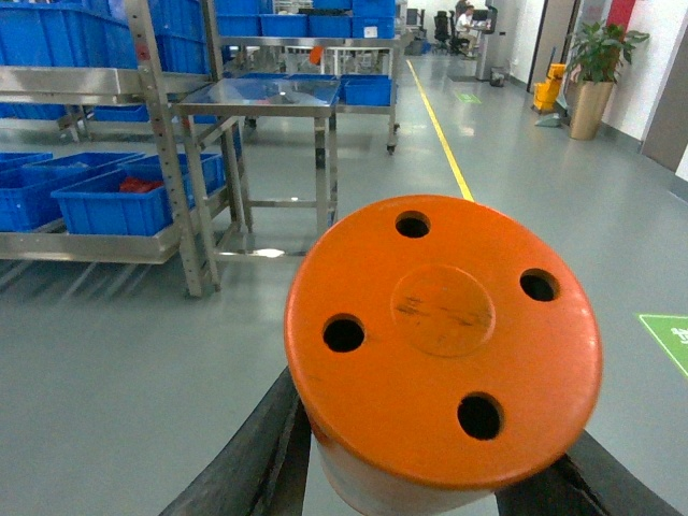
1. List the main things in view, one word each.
bins, shelves, table, plant, pot, floor, cylinder, gripper, person
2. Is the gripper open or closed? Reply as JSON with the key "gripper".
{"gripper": "closed"}
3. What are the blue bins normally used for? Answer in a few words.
Storing and carrying items
4. Please report the distance between the lens and pixel (30, 211). I need it in metres.
1.593
5. What distance separates the orange cap at (443, 334) from the camera, in metres?
0.064
